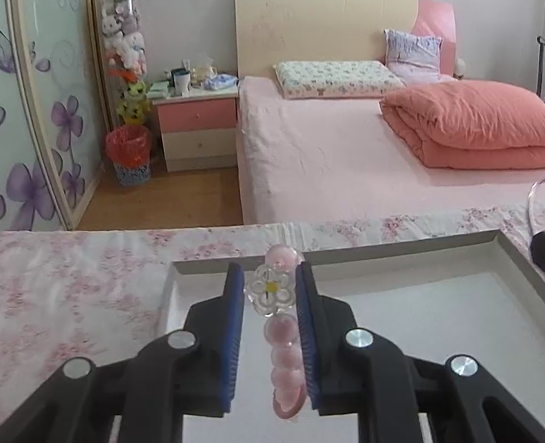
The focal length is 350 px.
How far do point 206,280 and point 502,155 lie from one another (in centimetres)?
120.7

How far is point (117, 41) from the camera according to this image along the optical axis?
1612 millimetres

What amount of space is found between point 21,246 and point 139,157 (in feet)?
5.14

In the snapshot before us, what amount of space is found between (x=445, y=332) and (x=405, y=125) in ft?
3.96

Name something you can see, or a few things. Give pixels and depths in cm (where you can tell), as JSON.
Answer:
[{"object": "tray", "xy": [468, 318], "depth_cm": 26.1}, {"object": "pink bead bracelet", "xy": [283, 348]}, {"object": "nightstand", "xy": [195, 128], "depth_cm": 183.5}]

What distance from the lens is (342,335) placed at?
82mm

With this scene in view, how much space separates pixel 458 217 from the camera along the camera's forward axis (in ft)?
1.26

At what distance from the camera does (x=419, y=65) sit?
186.8 cm

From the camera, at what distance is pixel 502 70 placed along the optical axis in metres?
2.17

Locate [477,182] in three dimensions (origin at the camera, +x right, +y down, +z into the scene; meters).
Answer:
(0.709, -0.121, 1.043)

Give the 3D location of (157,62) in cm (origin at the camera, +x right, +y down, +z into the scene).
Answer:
(-71.5, -97.3, 189.7)

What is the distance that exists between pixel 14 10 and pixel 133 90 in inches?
36.92

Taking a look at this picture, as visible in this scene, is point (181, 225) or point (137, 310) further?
point (181, 225)

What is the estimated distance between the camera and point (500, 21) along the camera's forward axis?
1.93 metres

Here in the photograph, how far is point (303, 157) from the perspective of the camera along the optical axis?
117.0 centimetres

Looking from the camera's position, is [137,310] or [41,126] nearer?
[137,310]

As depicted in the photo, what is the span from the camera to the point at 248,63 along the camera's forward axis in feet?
6.26

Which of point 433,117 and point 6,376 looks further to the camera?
point 433,117
